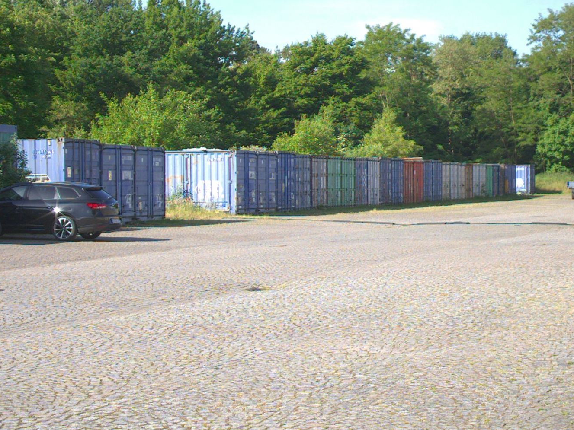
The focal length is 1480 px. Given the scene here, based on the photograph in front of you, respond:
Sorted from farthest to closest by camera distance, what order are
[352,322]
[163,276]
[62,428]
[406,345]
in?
[163,276]
[352,322]
[406,345]
[62,428]

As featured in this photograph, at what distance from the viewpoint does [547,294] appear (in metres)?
18.3

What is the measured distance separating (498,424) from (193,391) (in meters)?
2.49

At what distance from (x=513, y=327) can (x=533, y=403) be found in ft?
14.9

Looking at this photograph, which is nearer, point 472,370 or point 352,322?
point 472,370

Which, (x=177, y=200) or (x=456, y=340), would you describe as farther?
(x=177, y=200)

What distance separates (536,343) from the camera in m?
12.7

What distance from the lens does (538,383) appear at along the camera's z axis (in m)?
10.6

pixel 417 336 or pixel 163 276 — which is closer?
pixel 417 336

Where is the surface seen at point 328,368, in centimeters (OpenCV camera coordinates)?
(33, 121, 1175)

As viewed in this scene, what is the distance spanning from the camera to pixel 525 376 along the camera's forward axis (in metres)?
10.9

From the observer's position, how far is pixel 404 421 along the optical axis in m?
9.06

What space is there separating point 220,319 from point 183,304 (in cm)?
290

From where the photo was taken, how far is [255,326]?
593 inches

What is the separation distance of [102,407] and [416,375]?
2.51 meters

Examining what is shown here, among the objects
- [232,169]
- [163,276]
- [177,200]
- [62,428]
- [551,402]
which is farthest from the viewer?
[232,169]

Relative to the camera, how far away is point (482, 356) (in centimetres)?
1206

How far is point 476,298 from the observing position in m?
17.9

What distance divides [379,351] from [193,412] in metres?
3.16

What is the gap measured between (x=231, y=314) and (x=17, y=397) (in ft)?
21.3

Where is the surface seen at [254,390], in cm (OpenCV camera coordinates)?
(-23, 123, 1047)

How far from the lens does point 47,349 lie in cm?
1346

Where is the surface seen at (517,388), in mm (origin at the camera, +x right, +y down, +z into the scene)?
(1620, 1210, 10404)
